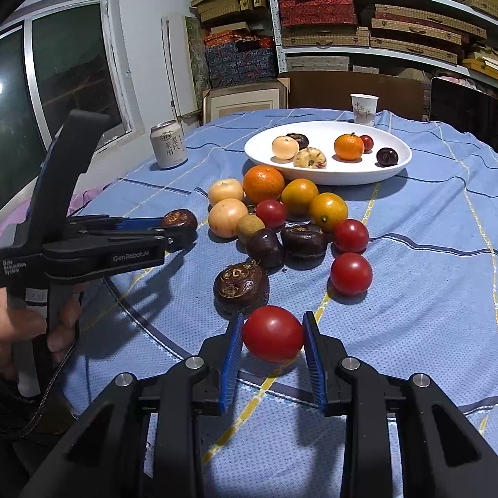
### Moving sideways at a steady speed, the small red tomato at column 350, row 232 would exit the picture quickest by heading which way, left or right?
Right.

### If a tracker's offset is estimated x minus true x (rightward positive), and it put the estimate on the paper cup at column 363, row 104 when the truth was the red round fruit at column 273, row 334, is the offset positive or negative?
Positive.

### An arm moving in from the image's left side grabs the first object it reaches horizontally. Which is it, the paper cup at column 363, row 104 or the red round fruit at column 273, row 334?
The red round fruit.

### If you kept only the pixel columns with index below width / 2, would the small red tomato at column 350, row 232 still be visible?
No.

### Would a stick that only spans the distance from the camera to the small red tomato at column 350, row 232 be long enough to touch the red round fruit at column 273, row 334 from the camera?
Yes.

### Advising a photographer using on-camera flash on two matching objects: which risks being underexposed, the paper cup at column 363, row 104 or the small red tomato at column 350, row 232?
The paper cup.

